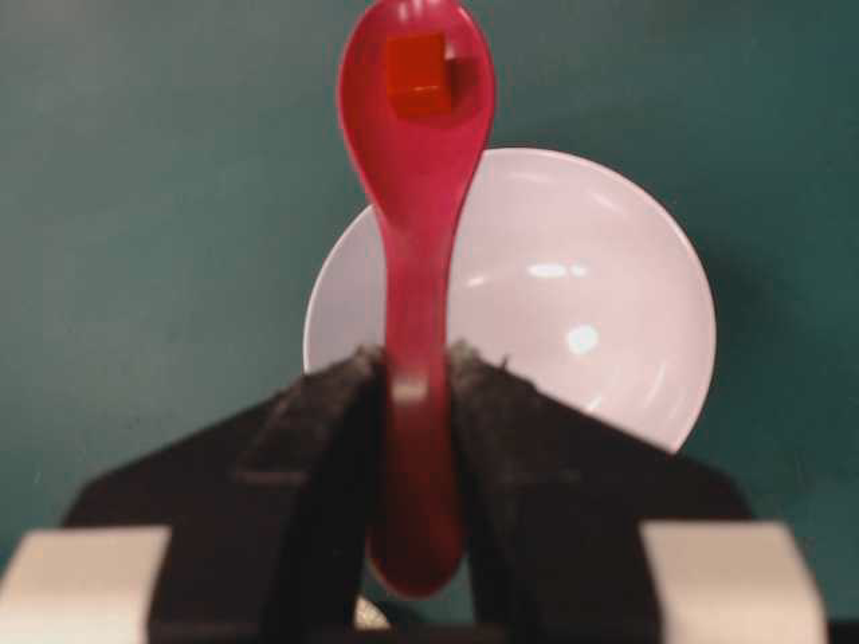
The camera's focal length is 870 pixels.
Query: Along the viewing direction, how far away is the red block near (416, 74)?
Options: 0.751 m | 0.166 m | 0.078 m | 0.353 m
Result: 0.166 m
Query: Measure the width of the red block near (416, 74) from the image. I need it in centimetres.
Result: 1.2 cm
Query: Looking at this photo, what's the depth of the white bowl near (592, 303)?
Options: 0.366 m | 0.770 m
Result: 0.366 m
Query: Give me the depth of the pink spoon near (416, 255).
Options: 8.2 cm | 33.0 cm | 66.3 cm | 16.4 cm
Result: 16.4 cm
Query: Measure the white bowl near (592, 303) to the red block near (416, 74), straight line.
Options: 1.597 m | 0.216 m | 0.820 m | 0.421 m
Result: 0.216 m
